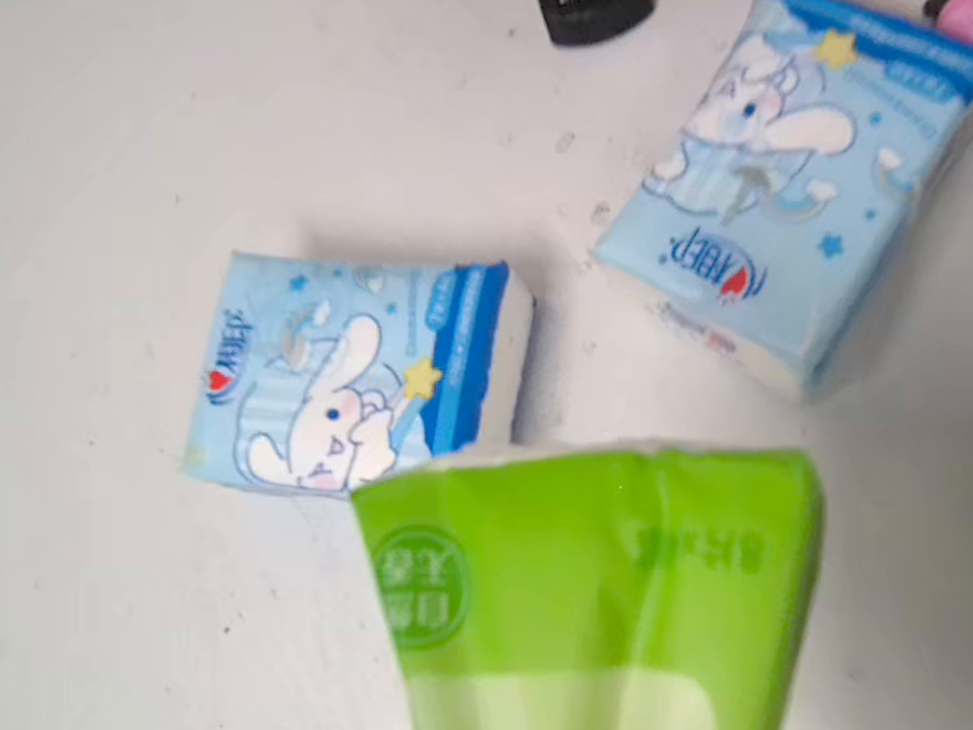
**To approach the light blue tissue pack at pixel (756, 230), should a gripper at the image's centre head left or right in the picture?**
right

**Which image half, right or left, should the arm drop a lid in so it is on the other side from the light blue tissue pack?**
left

